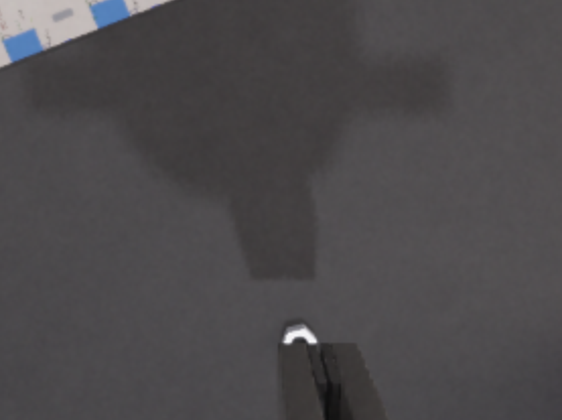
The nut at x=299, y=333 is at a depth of 17.9cm.
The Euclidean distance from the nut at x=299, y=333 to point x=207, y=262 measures 3.7cm.
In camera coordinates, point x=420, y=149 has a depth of 17.6cm.
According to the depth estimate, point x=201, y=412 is 18.8cm from the camera.
